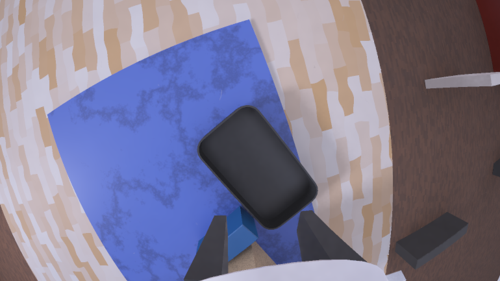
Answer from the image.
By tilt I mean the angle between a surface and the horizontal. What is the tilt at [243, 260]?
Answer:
90 degrees
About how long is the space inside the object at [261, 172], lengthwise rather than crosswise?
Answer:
11.8 cm
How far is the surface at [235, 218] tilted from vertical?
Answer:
0 degrees
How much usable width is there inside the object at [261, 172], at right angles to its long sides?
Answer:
6.7 cm
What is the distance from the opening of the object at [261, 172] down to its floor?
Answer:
2.1 cm
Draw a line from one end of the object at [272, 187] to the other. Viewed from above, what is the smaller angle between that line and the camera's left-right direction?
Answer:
51 degrees
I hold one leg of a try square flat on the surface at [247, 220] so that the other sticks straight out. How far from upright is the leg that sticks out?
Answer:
90 degrees
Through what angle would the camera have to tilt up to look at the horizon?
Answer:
80 degrees
